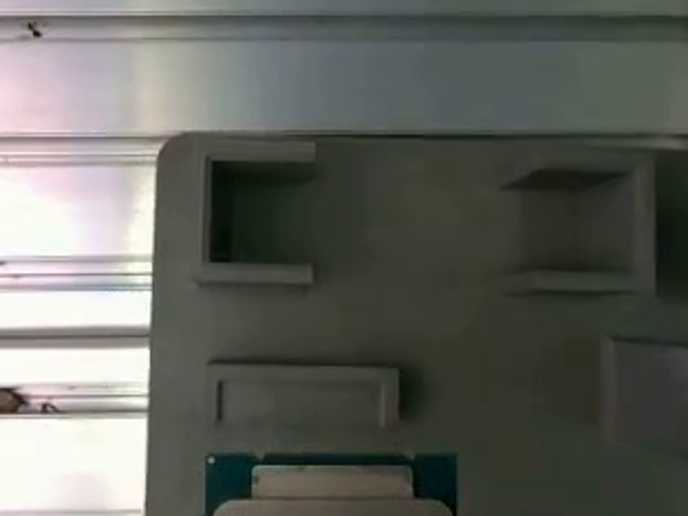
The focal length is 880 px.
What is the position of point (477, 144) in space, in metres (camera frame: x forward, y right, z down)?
(0.281, 0.042, -0.036)

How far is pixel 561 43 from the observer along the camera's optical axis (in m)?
0.292

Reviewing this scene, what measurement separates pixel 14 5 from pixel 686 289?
0.235 meters

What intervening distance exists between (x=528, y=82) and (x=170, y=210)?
12.3 centimetres

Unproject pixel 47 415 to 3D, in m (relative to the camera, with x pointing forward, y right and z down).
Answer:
(0.270, -0.093, 0.050)

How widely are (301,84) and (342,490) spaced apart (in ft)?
0.522

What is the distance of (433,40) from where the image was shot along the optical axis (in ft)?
0.944

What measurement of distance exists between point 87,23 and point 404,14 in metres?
0.104

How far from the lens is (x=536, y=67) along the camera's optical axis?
0.952 feet

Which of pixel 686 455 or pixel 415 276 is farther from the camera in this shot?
pixel 415 276

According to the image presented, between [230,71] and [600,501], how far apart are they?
7.07 inches

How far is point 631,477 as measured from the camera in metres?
0.281

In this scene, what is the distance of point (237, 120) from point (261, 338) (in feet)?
0.231

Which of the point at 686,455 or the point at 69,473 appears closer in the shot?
the point at 686,455

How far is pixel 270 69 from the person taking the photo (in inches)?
11.10

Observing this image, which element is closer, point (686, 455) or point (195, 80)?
point (686, 455)

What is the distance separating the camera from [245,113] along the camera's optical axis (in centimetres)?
28.0

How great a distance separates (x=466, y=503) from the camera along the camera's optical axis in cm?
27.6

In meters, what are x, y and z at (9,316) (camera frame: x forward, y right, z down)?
(0.272, -0.106, 0.019)

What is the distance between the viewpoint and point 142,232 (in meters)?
0.275

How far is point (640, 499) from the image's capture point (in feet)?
0.924
